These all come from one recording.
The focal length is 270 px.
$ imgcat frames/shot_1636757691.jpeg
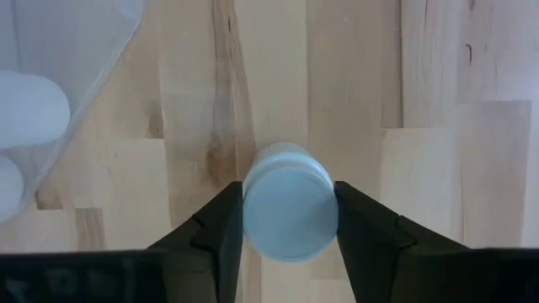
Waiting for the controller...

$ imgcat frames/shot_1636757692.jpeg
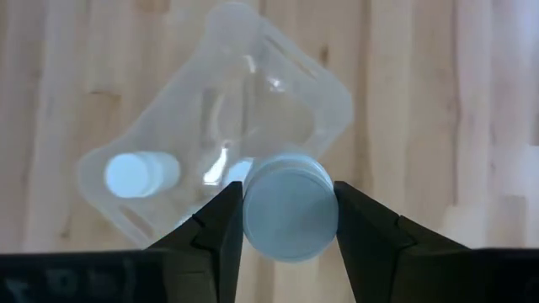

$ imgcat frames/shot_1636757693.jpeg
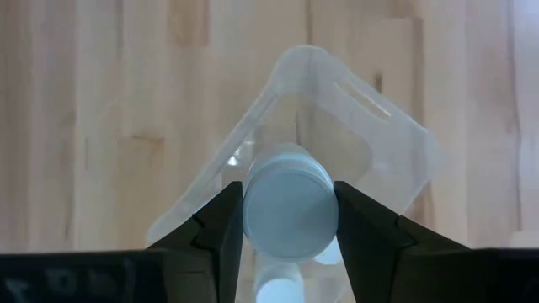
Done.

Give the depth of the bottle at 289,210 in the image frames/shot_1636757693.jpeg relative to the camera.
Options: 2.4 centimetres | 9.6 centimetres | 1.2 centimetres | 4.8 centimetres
9.6 centimetres
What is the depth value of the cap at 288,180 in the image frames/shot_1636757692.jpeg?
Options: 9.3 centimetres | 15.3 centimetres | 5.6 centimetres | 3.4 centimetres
9.3 centimetres
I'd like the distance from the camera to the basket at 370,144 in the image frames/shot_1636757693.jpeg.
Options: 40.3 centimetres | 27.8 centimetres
27.8 centimetres
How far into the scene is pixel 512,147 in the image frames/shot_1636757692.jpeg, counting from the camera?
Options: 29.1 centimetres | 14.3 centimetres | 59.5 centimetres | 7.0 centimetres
29.1 centimetres
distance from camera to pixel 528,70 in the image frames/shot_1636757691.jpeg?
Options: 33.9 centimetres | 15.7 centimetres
15.7 centimetres
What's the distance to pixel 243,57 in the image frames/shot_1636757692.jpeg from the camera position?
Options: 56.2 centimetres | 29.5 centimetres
29.5 centimetres
